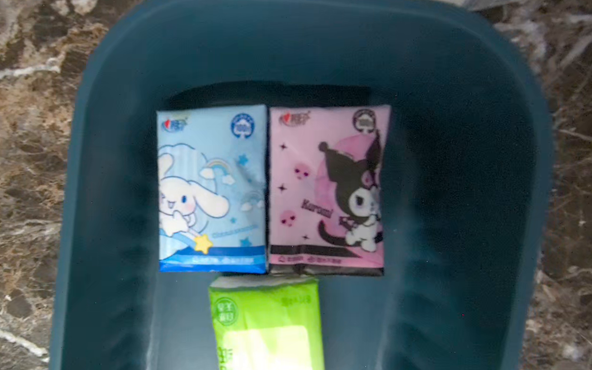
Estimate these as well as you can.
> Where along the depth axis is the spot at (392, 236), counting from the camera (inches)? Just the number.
7.1
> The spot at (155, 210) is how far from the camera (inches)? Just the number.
6.5
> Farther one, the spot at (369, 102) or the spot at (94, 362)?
spot at (369, 102)
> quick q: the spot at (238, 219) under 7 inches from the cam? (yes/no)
Yes
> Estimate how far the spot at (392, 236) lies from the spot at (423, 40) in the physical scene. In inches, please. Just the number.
3.5
